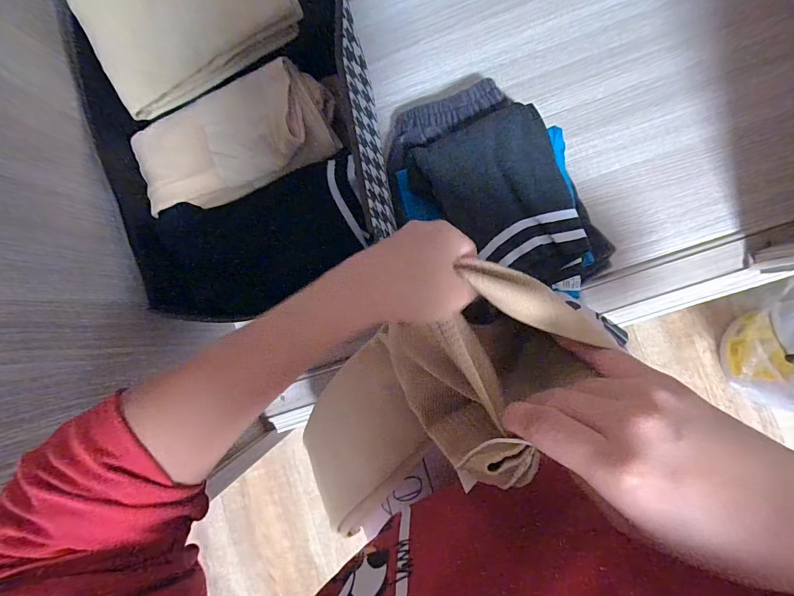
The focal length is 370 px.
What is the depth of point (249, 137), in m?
0.421
